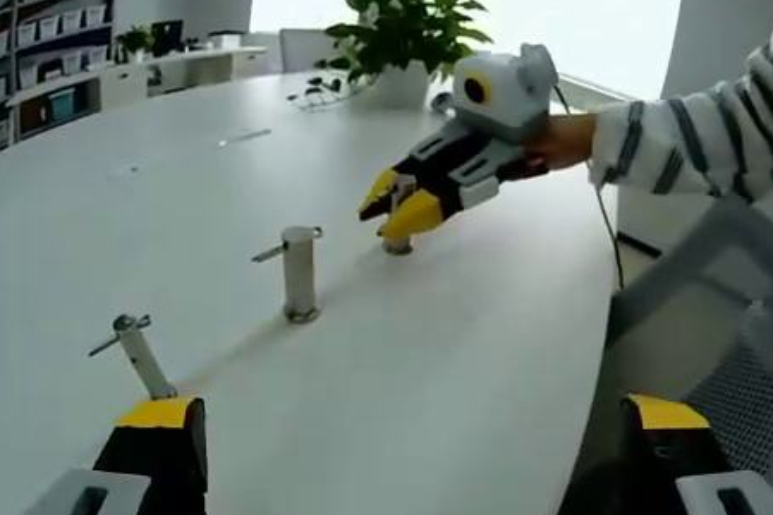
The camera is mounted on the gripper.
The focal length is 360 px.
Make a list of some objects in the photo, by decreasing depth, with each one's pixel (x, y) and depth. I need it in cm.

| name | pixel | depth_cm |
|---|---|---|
| black computer monitor | [167, 36] | 252.4 |
| green potted plant | [138, 40] | 206.9 |

